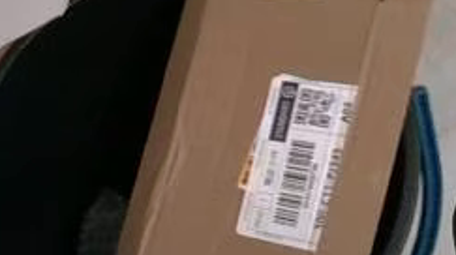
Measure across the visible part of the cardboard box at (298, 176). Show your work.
Physical span ≈ 13.4 cm
Endpoints: (150, 138), (382, 198)
Span in the image = √((382 − 150)² + (198 − 138)²) = 240 px
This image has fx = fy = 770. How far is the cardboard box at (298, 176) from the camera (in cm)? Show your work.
Depth = focal length × physical span / span in the image = 770 × 13.4 / 240 = 43.0 cm
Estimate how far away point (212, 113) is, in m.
0.434
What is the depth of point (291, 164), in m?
0.411
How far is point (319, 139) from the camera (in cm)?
40.8
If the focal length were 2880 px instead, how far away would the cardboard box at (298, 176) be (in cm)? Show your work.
Depth = focal length × physical span / span in the image = 2880 × 13.4 / 240 = 160.8 cm
